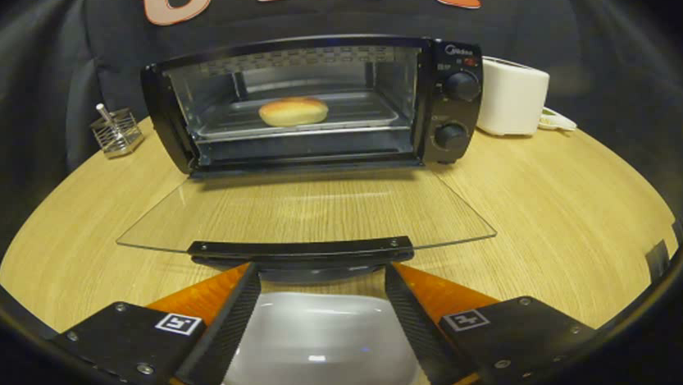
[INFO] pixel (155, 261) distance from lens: 9.0 inches
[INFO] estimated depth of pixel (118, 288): 7.6 inches
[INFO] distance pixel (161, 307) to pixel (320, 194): 9.3 inches
